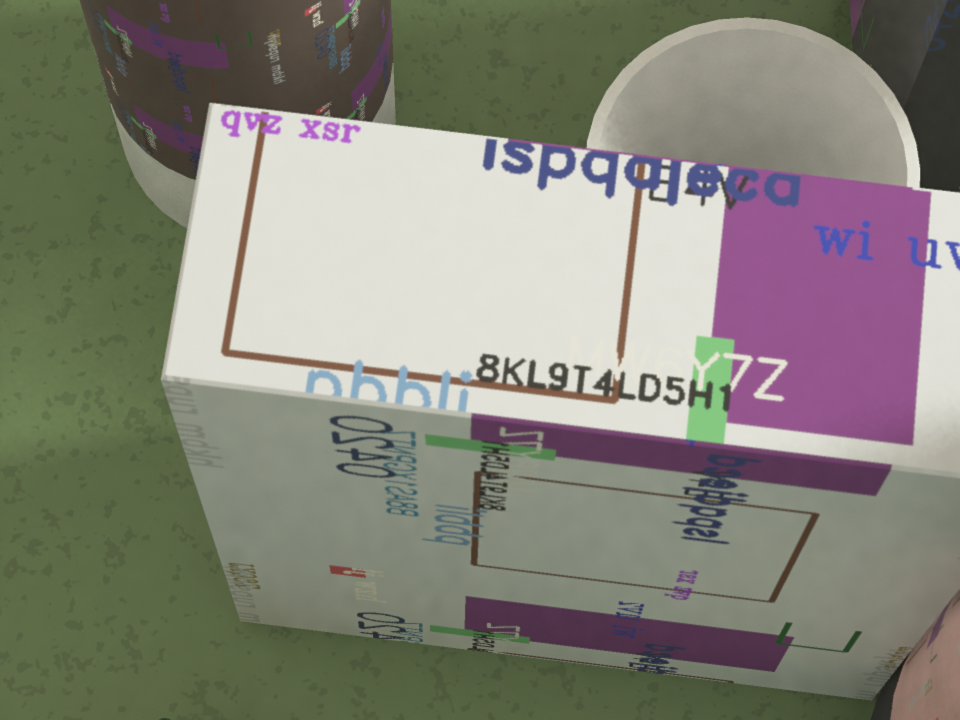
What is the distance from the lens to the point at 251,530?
1.870 feet

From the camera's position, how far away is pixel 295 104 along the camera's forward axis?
2.020 ft

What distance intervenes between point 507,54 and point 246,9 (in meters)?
0.162

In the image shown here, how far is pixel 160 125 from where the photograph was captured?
24.83 inches

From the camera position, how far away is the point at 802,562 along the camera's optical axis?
1.765 feet

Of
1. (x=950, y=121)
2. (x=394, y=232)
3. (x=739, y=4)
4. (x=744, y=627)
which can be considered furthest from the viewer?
(x=739, y=4)

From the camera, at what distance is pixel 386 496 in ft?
1.739

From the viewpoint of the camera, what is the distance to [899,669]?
2.056ft

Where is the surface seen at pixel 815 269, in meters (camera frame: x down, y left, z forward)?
(-0.017, -0.063, 0.482)

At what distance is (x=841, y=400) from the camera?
1.555 feet

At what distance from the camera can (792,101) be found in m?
0.648

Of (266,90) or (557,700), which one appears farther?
(557,700)

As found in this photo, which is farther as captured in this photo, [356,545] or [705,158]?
[705,158]

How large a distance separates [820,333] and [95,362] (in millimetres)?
263

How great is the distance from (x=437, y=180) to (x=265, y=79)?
0.400 feet

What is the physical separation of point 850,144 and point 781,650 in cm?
12.9

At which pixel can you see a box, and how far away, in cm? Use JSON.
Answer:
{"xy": [571, 400], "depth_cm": 47.3}

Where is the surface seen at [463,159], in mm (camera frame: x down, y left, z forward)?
(-38, 3, 489)
